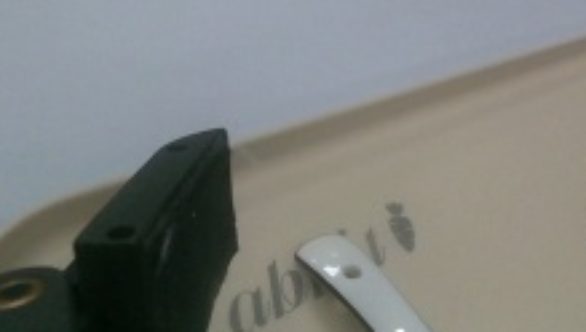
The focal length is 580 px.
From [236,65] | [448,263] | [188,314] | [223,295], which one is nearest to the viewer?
[188,314]

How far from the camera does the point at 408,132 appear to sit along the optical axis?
0.227 metres

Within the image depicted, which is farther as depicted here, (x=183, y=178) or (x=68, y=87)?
(x=68, y=87)

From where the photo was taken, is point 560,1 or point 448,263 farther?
point 560,1

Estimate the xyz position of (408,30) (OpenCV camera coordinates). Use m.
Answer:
(0.058, -0.068, 0.283)

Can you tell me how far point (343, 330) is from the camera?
6.56 inches

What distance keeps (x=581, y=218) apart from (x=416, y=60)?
0.103 meters

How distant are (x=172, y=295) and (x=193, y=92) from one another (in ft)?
0.515

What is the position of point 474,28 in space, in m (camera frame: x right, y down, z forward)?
(0.097, -0.073, 0.297)

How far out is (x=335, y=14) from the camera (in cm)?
28.1

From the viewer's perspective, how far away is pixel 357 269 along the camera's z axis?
18.0 centimetres

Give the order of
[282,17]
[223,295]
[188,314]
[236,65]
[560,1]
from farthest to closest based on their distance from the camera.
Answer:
1. [560,1]
2. [282,17]
3. [236,65]
4. [223,295]
5. [188,314]

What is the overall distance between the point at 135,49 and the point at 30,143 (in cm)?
6.0

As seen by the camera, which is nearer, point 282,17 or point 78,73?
point 78,73

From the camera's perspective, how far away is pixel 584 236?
207 mm

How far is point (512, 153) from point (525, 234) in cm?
4.2

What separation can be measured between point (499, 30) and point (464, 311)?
0.181 meters

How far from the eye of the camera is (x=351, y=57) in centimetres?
25.9

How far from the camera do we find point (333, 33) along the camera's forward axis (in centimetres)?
27.0

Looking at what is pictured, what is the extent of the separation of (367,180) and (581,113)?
0.406 feet

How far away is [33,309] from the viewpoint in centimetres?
6.9

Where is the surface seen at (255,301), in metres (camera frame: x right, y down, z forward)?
(-0.010, 0.038, 0.168)

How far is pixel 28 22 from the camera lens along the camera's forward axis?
0.772 feet
